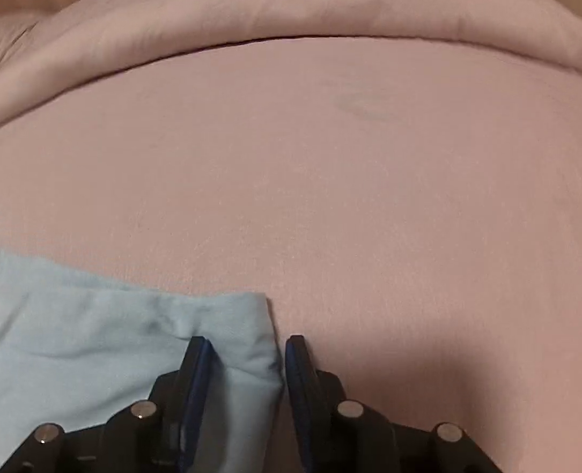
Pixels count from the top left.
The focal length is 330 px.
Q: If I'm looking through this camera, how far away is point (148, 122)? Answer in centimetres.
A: The depth is 25.4cm.
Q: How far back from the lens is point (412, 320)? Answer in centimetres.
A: 13.1cm from the camera.
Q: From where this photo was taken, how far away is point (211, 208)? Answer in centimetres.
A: The depth is 18.1cm.
